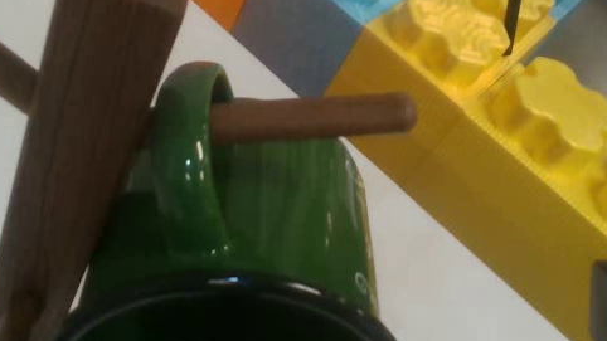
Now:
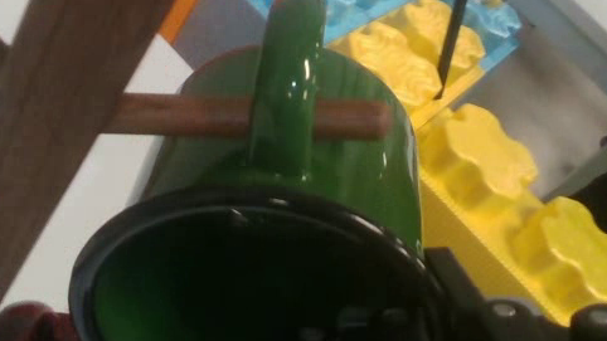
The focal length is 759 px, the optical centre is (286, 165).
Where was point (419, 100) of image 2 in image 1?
[487, 58]
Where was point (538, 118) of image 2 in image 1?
out of view
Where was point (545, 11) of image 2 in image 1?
out of view
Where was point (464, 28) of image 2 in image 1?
out of view
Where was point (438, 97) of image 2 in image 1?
[508, 53]
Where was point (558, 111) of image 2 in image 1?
out of view
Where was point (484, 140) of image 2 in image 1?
[558, 93]
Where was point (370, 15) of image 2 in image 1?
out of view
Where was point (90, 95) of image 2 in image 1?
[116, 116]
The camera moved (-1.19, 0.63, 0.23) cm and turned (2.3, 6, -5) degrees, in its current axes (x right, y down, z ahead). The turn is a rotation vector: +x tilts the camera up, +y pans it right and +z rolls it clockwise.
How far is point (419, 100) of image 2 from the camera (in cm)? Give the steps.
Match in image 1: (487, 58)
Lens distortion: small
With the camera's turn undone = (487, 58) rotated by (-2.3, -6, 5) degrees = (410, 105)
Disparity in x = 410 - 419 = -9 px, too small to triangulate
Estimated depth ≈ 91.5 cm
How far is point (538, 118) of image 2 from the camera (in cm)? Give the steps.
Match in image 1: out of view, so can't triangulate
Estimated depth ≈ 227.3 cm
